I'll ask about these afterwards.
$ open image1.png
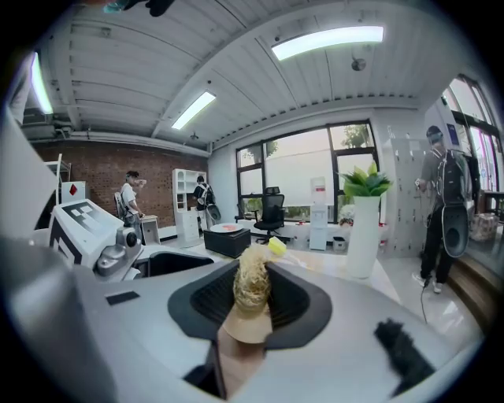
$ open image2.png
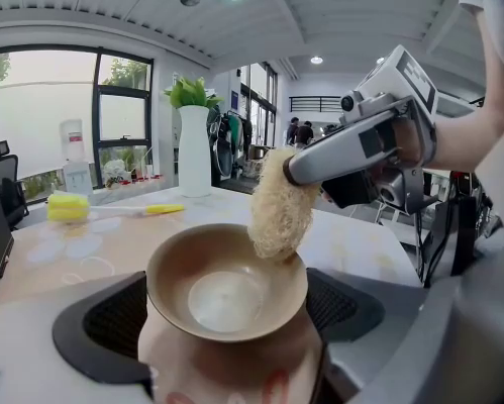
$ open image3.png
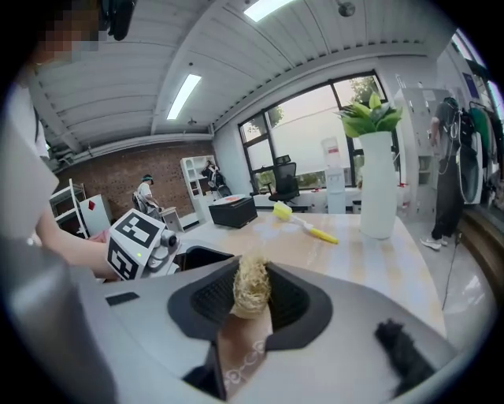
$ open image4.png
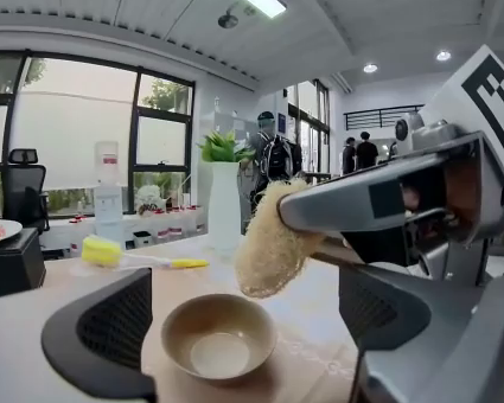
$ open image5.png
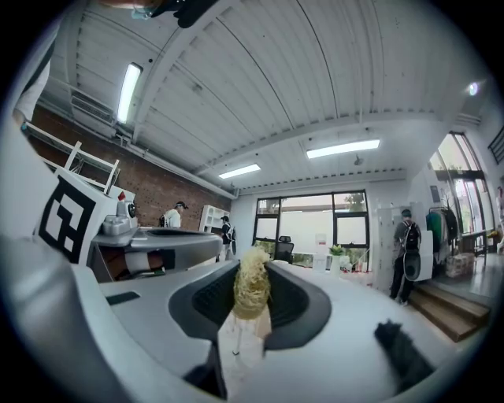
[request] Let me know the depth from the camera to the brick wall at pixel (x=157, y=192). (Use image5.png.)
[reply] approx. 2.65 m
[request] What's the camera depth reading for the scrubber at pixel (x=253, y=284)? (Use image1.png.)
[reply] approx. 0.09 m
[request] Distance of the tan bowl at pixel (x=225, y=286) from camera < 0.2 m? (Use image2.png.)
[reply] yes
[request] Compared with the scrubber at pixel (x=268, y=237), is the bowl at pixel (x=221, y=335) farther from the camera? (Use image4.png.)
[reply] yes
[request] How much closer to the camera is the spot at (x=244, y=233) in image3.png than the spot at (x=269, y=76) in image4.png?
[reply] 2.57 m
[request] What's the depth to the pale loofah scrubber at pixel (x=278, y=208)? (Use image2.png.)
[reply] approx. 0.12 m
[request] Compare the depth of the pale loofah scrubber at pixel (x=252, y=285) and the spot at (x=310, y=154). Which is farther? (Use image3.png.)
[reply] the spot at (x=310, y=154)
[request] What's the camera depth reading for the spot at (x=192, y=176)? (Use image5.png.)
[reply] approx. 3.25 m
